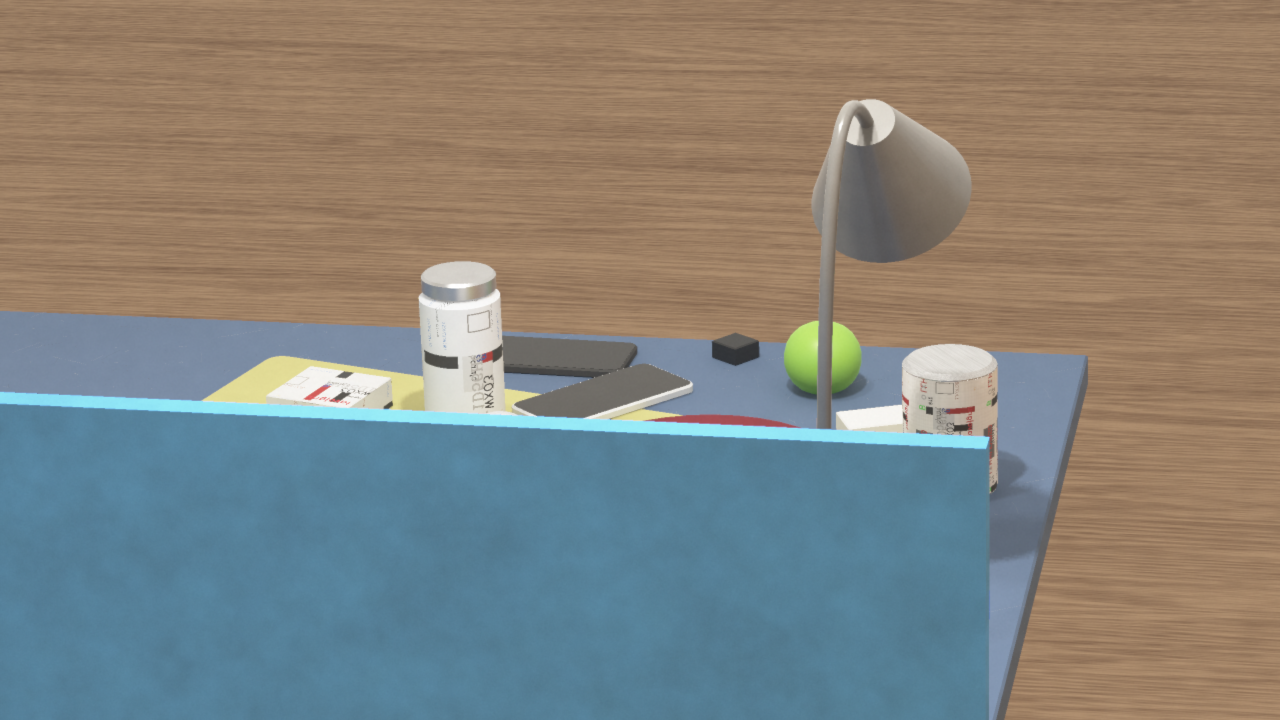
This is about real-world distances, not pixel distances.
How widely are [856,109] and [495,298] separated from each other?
1.771 feet

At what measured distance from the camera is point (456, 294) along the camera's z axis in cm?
302.3

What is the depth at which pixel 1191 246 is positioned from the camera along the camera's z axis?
19.586 feet

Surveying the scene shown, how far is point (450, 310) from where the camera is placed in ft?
9.926

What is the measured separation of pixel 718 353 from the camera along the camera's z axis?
324.7cm

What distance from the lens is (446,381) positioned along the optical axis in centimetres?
304.9

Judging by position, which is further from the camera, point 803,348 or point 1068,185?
point 1068,185

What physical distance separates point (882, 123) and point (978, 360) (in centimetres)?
34.7

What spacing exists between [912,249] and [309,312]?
3218mm

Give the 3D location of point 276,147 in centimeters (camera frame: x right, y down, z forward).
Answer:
(-64.0, -37.4, 661.8)

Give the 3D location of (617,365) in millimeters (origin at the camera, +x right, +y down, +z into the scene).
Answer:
(-19, 5, 3223)

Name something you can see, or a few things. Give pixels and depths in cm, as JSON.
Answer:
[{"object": "jar", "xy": [461, 339], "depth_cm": 303.4}]

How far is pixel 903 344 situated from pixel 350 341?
93.07 inches

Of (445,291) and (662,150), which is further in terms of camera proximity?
(662,150)

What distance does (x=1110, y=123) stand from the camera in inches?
259.70

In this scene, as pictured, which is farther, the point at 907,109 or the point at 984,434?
the point at 907,109

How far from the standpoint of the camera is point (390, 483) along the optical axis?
2.444 metres

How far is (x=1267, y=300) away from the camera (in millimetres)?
5725
